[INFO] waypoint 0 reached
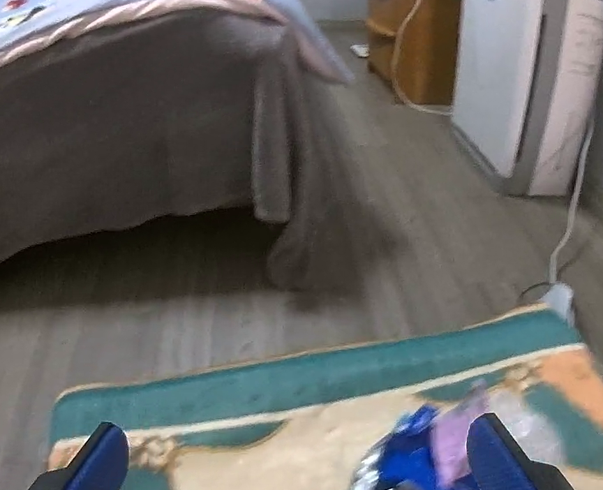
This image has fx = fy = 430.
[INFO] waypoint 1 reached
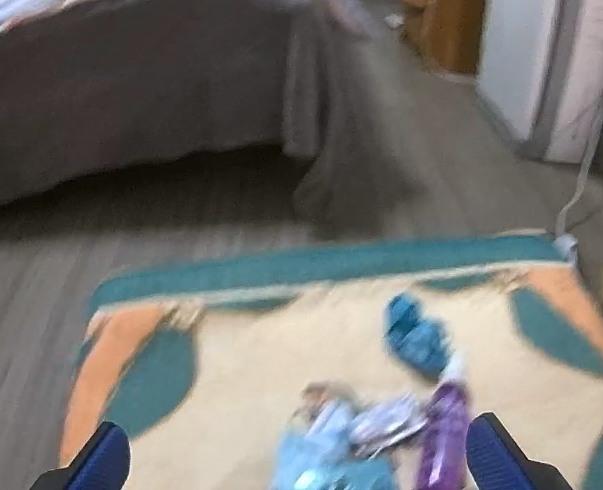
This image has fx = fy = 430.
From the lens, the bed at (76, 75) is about 70 centimeters away.
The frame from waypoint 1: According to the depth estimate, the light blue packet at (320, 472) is 26 centimeters from the camera.
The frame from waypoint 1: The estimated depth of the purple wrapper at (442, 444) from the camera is 27 centimeters.
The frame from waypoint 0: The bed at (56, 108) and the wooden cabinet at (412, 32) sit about 121 centimeters from each other.
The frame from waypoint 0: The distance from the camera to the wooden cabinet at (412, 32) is 136 centimeters.
